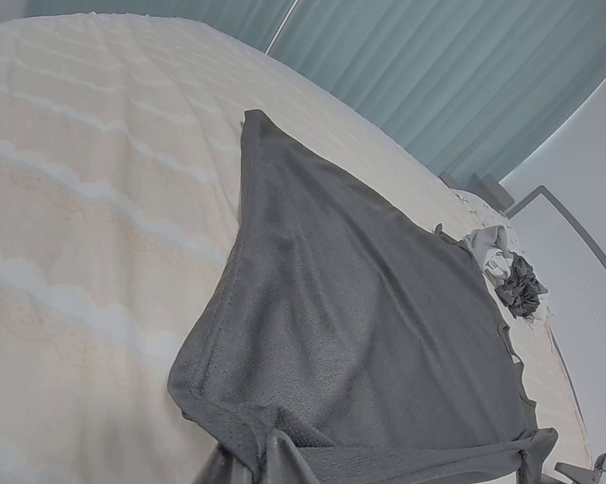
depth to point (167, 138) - 9.3 inches.
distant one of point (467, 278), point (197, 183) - Point (467, 278).
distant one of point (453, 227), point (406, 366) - Point (453, 227).
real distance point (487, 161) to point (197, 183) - 85.2 inches.
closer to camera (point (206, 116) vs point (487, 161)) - Point (206, 116).
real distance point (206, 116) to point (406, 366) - 13.4 inches.
